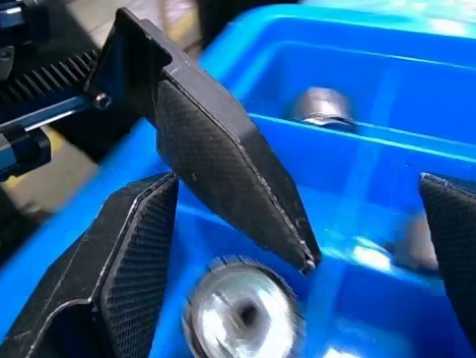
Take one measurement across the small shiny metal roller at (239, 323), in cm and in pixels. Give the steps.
Physical span: about 3.2 cm
Edges: (190, 300), (295, 350)
Span in the image = sqrt((295 - 190)^2 + (350 - 300)^2) = 116 px
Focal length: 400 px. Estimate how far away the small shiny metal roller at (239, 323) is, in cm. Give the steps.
Depth = focal length * physical span / span in the image = 400 * 3.2 / 116 = 11.0 cm
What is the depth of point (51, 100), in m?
0.121
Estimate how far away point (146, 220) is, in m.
0.077
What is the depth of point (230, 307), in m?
0.111
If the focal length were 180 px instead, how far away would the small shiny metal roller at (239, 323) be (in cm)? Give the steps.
Depth = focal length * physical span / span in the image = 180 * 3.2 / 116 = 5.0 cm
